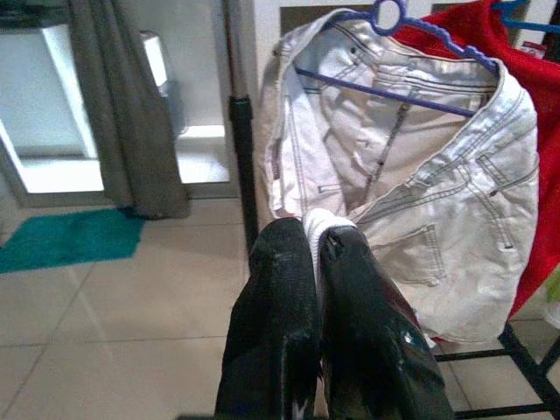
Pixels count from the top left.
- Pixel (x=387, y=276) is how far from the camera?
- about 2.8in
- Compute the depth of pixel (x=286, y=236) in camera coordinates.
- about 3.0in
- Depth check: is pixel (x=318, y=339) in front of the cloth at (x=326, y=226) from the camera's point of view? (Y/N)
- Y
